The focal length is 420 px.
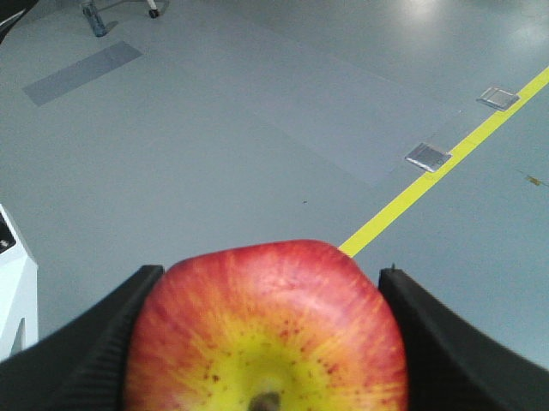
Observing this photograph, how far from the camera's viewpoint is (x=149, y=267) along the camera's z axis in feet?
0.39

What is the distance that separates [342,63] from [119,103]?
3.528 ft

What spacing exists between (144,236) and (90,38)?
5.485 feet

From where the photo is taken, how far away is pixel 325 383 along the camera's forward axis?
8.4 centimetres

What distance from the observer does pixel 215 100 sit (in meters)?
1.94

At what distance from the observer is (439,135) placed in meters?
1.60

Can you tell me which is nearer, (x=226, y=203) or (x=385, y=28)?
(x=226, y=203)

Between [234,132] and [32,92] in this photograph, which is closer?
[234,132]

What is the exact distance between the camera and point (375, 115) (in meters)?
1.73

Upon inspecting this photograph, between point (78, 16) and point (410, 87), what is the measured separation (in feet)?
7.21

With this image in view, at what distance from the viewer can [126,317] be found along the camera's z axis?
85 millimetres

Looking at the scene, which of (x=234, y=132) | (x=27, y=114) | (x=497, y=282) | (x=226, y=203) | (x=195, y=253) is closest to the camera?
(x=497, y=282)

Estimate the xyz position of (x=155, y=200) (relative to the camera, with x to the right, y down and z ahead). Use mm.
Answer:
(-433, 31, 1548)

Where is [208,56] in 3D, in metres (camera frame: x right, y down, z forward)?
(-0.347, -0.717, 2.224)

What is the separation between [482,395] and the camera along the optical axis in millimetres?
65

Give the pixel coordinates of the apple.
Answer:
(267, 300)

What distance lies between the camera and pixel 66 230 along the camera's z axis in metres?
1.49

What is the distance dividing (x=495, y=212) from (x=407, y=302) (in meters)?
1.41
